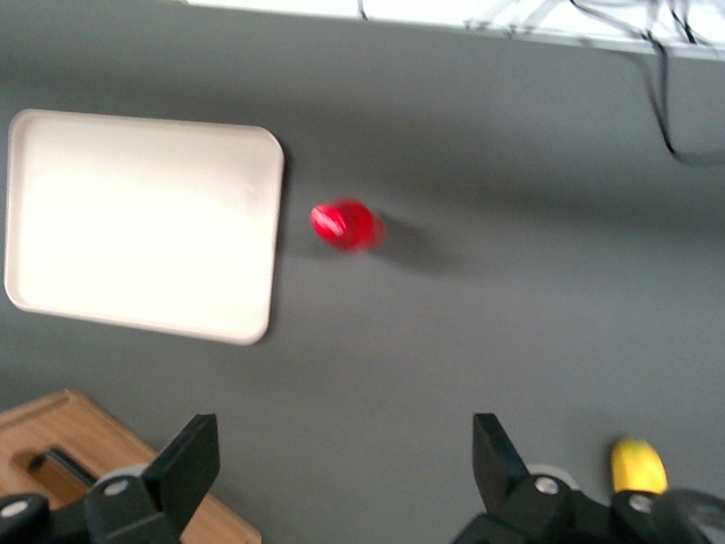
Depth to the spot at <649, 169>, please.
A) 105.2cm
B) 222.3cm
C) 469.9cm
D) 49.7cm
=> D)
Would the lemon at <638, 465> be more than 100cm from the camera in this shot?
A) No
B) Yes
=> A)
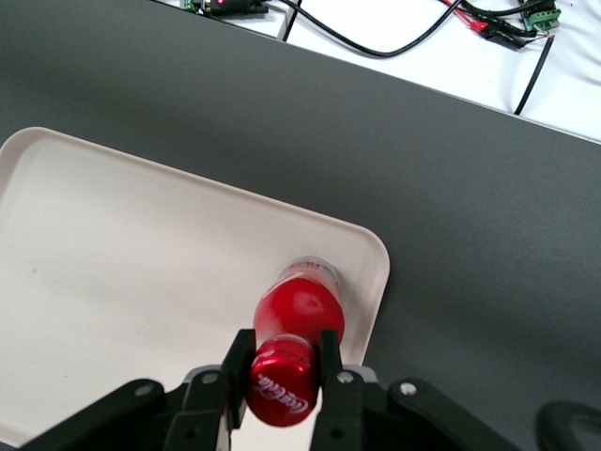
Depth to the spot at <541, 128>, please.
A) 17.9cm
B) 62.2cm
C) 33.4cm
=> C)
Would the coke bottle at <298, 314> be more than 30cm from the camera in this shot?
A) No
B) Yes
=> A)
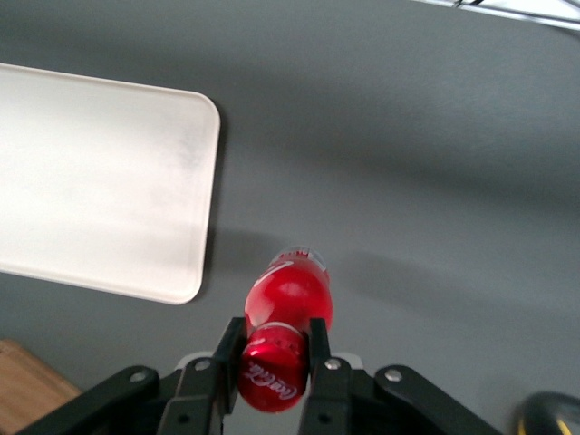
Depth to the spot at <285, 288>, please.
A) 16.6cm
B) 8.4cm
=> A)
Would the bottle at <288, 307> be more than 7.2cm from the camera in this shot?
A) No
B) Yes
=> B)
